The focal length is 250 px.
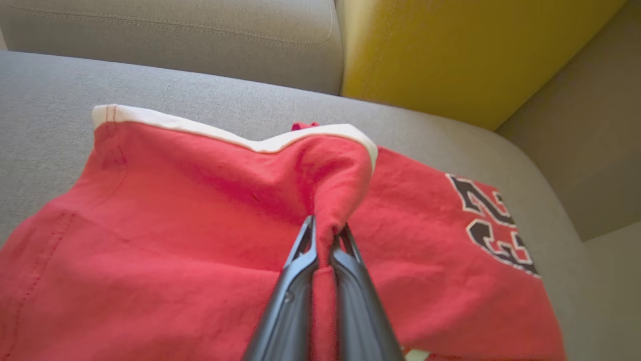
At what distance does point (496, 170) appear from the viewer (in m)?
0.30

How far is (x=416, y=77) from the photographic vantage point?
1.272 feet

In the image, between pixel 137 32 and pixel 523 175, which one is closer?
pixel 523 175

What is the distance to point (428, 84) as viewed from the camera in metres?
0.39

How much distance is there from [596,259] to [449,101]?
0.28 meters

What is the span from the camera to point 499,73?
0.35m

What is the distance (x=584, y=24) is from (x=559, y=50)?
0.119 feet

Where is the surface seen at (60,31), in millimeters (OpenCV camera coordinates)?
(-417, -272, 364)

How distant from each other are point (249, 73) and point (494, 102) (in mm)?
406

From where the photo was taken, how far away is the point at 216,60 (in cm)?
40.4

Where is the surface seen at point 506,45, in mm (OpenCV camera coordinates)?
(250, -210, 322)

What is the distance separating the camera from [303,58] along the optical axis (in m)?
0.43

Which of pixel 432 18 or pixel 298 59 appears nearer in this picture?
pixel 432 18

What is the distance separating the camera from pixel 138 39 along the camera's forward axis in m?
0.38

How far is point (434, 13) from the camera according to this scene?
0.32 metres

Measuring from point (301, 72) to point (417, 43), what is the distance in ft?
0.64
